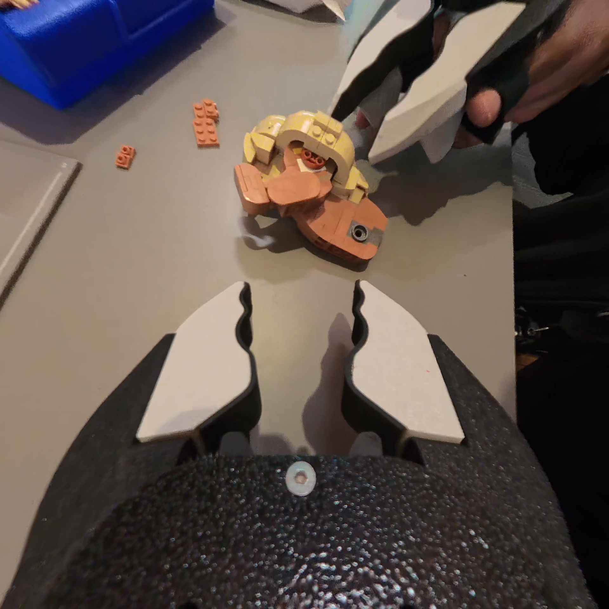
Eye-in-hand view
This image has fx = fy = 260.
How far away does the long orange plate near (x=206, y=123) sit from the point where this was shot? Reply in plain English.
The camera is 19.7 centimeters from the long orange plate near (x=206, y=123).
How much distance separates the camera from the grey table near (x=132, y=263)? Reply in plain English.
Roughly 15.6 centimeters from the viewpoint.
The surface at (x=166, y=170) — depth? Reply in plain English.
18.1 centimeters from the camera.
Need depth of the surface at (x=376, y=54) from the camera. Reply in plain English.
It's roughly 16.0 centimeters from the lens.
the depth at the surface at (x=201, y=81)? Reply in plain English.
Close to 21.4 centimeters.
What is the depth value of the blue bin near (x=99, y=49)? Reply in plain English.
The blue bin near (x=99, y=49) sits about 16.2 centimeters away.
